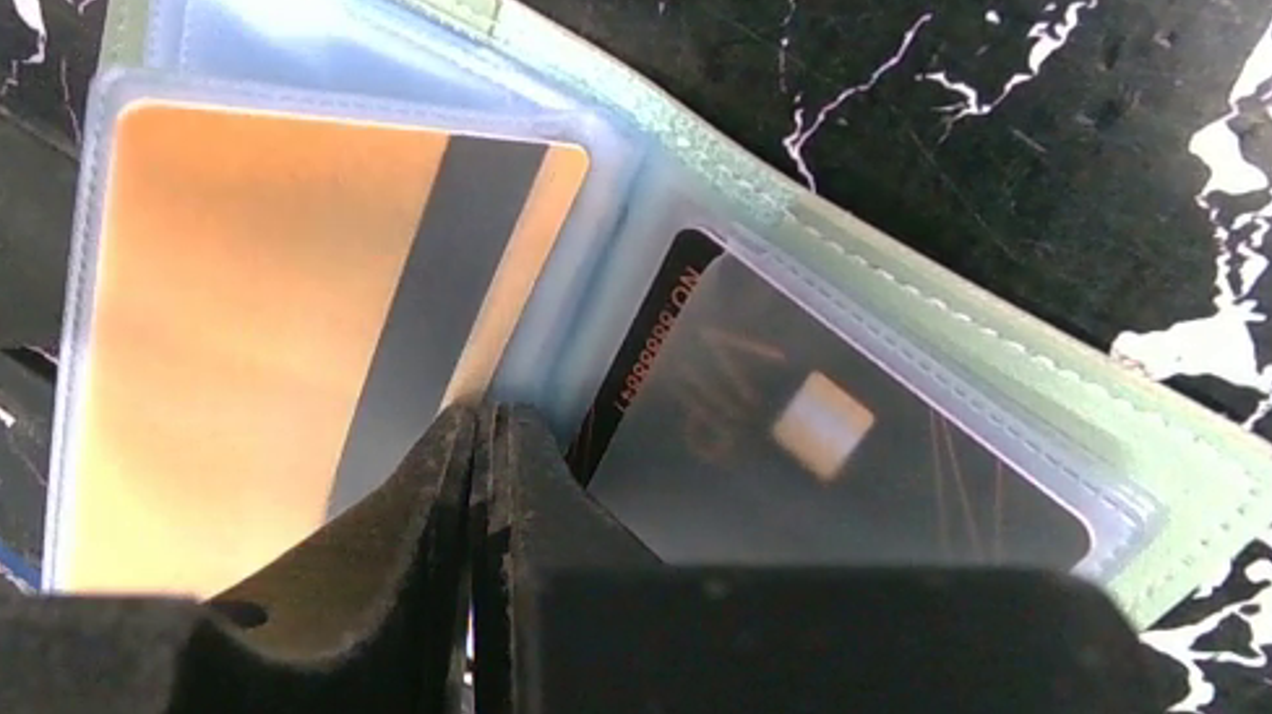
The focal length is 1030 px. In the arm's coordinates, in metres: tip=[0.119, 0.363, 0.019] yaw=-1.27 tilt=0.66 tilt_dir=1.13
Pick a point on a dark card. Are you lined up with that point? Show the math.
Dark card: at (848, 441)
Where the gripper would land, going straight down: (480, 422)
Gap right in the picture ≈ 0.052 m
Gap up in the picture ≈ 0.015 m
Picture right, in the arm's axes = (cos(yaw), sin(yaw)) = (cos(-1.27), sin(-1.27)) = (0.296, -0.955)
Picture up, in the arm's axes = (-sin(yaw), cos(yaw)) = (0.955, 0.296)
Move = gap right · picture right + gap up · picture up = 0.052 · (0.296, -0.955) + 0.015 · (0.955, 0.296) = (0.030, -0.045) m
Goal = tip + move = (0.119, 0.363) + (0.030, -0.045) = (0.149, 0.318) m
Length of the move = √(0.030² + (-0.045)²) = 0.054 m
Lined up (within 0.02 m)? 0.054 ≥ 0.02, so no
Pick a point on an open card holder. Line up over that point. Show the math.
Open card holder: at (1200, 493)
Where the gripper would land, going straight down: (480, 422)
Gap right in the picture ≈ 0.088 m
Gap up in the picture ≈ 0.015 m (measured in the arm's xy plane; from this camera angle, the point appears below the landing spot)
Picture right, in the arm's axes = (cos(yaw), sin(yaw)) = (cos(-1.27), sin(-1.27)) = (0.296, -0.955)
Picture up, in the arm's axes = (-sin(yaw), cos(yaw)) = (0.955, 0.296)
Move = gap right · picture right + gap up · picture up = 0.088 · (0.296, -0.955) + 0.015 · (0.955, 0.296) = (0.040, -0.080) m
Goal = tip + move = (0.119, 0.363) + (0.040, -0.080) = (0.159, 0.283) m
Length of the move = √(0.040² + (-0.080)²) = 0.089 m
Lined up to begin with (within 0.02 m)? 0.089 ≥ 0.02, so no
